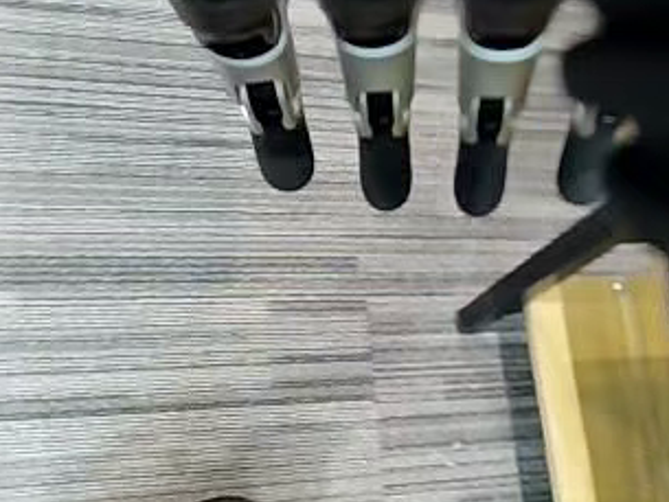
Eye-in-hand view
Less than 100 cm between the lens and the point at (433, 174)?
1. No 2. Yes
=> 2
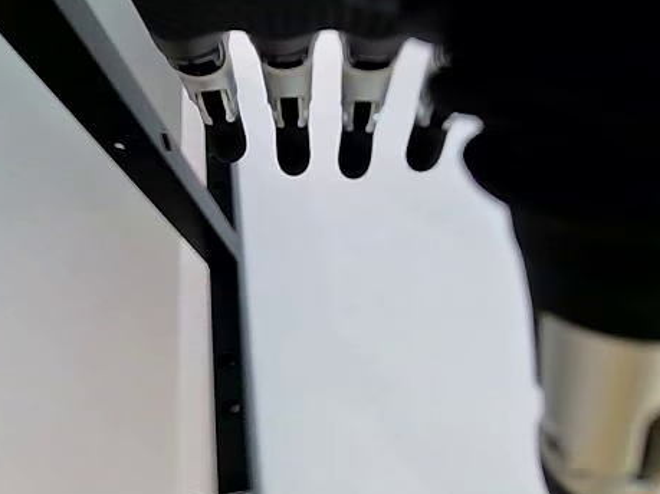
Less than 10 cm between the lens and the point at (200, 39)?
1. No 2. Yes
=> 2
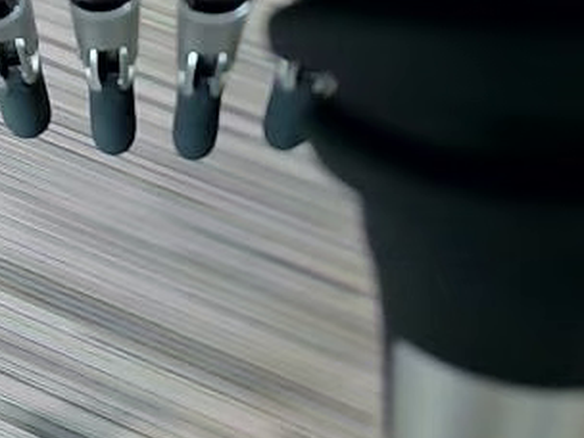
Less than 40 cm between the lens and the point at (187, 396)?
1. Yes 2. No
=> 2
